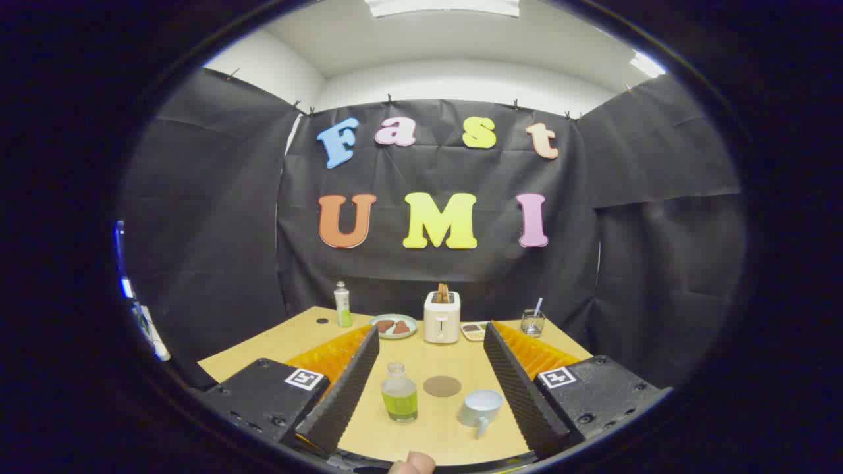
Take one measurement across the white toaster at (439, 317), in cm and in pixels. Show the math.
Physical size ≈ 12.0 cm
Edge pixels: (424, 317), (460, 317)
Size in the image = 460 - 424 = 36 px
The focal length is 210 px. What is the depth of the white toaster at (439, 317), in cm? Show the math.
Depth = focal length · physical size / size in the image = 210 · 12.0 / 36 = 70.0 cm
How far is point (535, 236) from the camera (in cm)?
94.2
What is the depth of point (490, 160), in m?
1.01
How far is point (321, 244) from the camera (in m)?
0.98
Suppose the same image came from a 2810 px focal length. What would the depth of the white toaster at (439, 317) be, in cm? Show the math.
Depth = focal length · physical size / size in the image = 2810 · 12.0 / 36 = 936.7 cm
